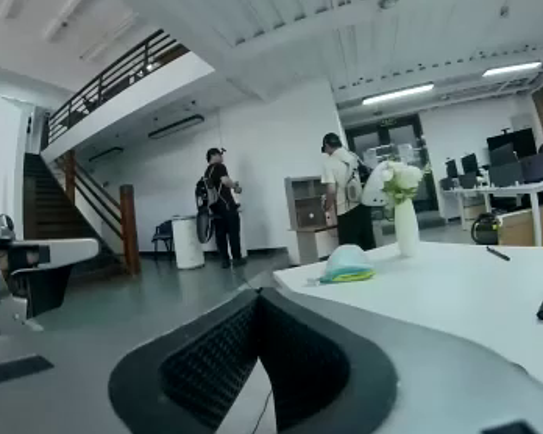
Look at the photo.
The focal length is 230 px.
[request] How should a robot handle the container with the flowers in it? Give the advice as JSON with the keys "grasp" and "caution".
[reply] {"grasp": "hold it gently around the body, below the flowers", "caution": "keep it upright and move slowly so it does not tip over"}
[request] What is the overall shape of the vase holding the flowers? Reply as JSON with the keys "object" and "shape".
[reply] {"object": "vase", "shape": "tall and slender"}
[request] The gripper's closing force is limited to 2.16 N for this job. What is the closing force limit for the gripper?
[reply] 2.16 N
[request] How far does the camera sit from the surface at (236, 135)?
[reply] 372 centimeters or so.
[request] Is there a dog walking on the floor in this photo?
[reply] No, there is no dog on the floor.
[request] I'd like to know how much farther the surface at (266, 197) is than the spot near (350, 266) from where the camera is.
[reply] Roughly 301 centimeters.
